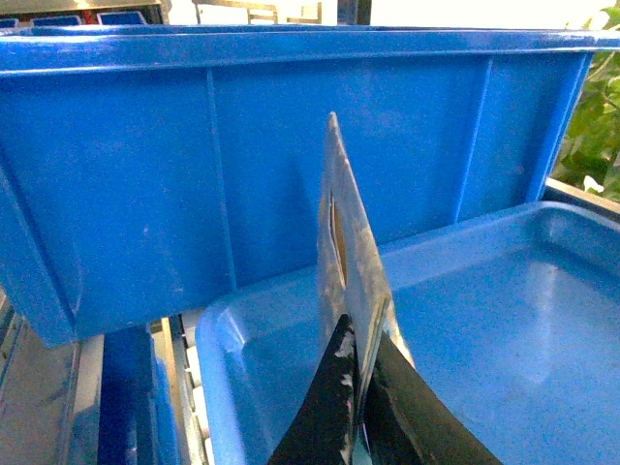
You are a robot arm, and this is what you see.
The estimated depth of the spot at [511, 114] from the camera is 12.8 inches.
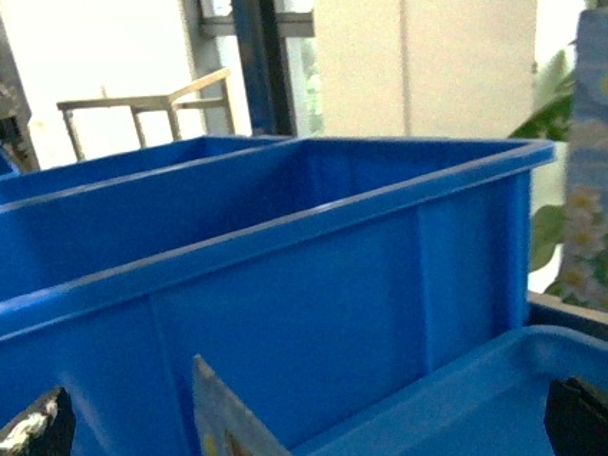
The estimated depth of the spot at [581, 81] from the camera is 13.9 inches.
